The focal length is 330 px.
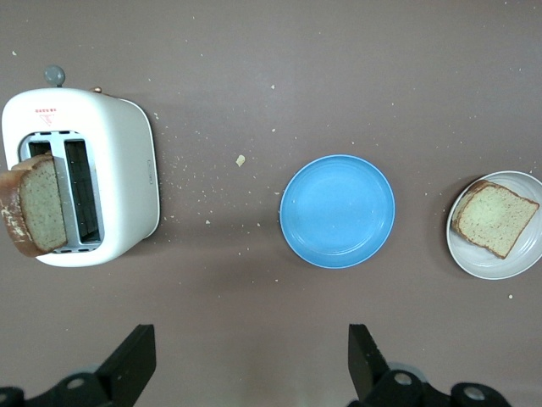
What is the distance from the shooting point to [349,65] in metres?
0.54

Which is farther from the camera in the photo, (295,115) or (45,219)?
(295,115)

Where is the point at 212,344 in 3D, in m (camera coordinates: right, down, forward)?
(-0.116, 0.261, 0.623)

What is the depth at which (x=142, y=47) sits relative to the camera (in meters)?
0.52

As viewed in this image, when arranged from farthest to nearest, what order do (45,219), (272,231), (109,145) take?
1. (272,231)
2. (109,145)
3. (45,219)

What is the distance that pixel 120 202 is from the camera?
415 millimetres

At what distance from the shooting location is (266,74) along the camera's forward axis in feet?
1.77

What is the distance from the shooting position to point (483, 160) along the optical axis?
580 millimetres

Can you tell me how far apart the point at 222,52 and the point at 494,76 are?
1.511ft

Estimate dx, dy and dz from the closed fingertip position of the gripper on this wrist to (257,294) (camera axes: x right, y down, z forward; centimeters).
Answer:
(-1.9, 9.9, 44.4)

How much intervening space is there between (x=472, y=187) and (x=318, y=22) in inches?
14.95

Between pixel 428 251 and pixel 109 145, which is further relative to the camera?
pixel 428 251

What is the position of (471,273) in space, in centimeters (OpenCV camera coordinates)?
(35.9, 12.0, 59.2)

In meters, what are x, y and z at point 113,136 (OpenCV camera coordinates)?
(-0.199, -0.088, 0.405)

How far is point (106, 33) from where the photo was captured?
51.8 cm

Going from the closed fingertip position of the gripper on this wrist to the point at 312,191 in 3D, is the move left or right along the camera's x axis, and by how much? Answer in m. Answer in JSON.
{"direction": "right", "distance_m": 0.077}

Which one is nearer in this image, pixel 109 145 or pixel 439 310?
pixel 109 145

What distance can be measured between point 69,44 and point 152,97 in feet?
0.50

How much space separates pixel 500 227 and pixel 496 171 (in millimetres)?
100

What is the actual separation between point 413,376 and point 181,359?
0.62m

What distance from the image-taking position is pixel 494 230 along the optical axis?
573 mm

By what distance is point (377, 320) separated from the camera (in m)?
0.63

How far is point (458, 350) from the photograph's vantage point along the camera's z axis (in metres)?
0.65

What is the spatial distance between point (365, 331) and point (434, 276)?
21.81 inches

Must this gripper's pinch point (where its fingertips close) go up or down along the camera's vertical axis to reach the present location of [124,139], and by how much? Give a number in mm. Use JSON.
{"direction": "up", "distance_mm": 152}

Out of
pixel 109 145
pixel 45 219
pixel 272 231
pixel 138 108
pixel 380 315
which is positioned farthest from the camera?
pixel 380 315

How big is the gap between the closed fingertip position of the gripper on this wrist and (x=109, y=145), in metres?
0.33
